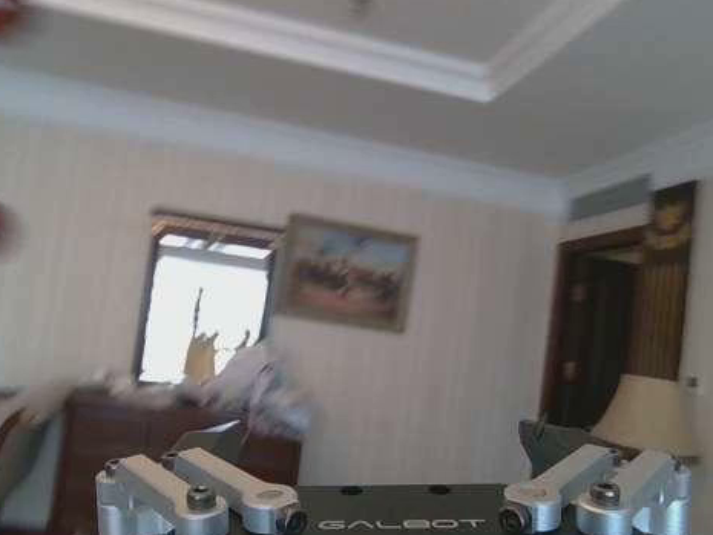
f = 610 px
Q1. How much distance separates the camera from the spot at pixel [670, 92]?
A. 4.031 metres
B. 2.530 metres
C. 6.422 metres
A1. B

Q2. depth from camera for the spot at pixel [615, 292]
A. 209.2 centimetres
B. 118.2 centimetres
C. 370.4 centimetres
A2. C

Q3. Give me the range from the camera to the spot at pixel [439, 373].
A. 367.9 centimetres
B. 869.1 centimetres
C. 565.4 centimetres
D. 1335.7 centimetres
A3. A

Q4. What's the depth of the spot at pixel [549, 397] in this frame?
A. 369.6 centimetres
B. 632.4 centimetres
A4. A

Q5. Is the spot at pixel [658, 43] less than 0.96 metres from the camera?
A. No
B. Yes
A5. A

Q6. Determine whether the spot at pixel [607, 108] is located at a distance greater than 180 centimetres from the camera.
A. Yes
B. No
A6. A

